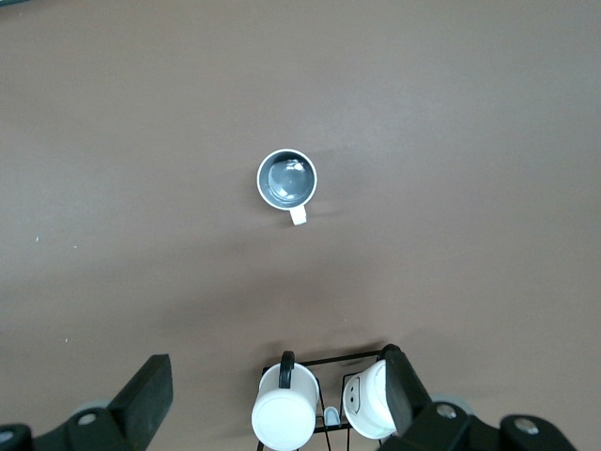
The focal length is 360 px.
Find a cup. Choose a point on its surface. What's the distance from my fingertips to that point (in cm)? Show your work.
Where the fingertips would meet: at (278, 359), depth ≈ 16.4 cm
Cup: at (285, 409), depth ≈ 47.7 cm
Forward = object depth - fingertip depth = 47.7 - 16.4 = 31.3 cm
Right of the fingertips ≈ -1.3 cm
Down from the fingertips ≈ 18.0 cm
Total distance = √(forward² + right² + down²) = √(31.3² + (-1.3)² + 18.0²) = 36.1 cm
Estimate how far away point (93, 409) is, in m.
0.111
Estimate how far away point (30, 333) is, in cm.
64.5
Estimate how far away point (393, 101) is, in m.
0.570
